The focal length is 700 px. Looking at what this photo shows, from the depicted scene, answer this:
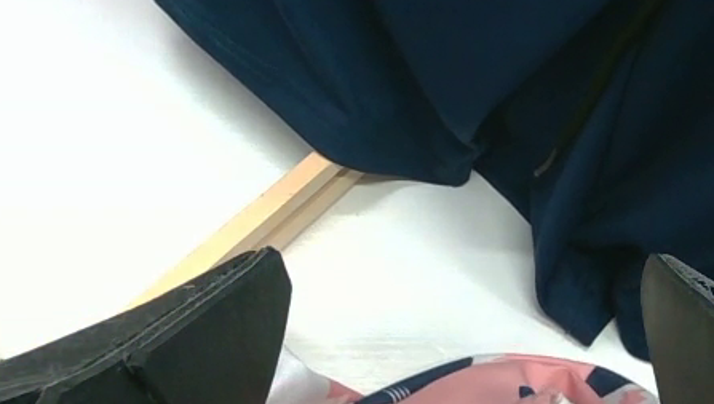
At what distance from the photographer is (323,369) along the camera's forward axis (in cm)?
34.5

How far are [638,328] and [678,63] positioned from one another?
16.0 centimetres

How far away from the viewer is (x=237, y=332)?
127 mm

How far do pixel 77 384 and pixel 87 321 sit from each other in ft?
0.93

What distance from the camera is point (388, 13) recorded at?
0.30 m

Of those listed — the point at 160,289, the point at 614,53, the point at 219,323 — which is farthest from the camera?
the point at 160,289

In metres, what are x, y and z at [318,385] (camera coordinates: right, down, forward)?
(-0.016, 0.082, 0.321)

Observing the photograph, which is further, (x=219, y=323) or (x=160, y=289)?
(x=160, y=289)

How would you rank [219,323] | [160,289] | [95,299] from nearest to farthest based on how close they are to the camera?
[219,323]
[160,289]
[95,299]

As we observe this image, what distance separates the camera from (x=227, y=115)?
0.41 metres

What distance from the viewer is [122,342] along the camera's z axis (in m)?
0.10

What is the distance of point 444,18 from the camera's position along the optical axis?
0.28m

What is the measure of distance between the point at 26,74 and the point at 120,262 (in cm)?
12.8

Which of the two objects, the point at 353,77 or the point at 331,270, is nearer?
the point at 353,77

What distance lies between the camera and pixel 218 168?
394 millimetres

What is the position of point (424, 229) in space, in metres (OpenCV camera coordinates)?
(0.038, 0.015, 0.386)

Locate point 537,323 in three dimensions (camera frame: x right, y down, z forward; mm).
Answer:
(97, 66, 364)

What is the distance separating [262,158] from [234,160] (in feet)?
0.05

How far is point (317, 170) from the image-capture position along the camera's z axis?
34.7cm

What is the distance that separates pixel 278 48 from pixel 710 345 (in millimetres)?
275

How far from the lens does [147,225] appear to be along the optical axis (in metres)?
0.38

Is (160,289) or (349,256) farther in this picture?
(349,256)

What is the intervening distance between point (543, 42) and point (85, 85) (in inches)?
10.54
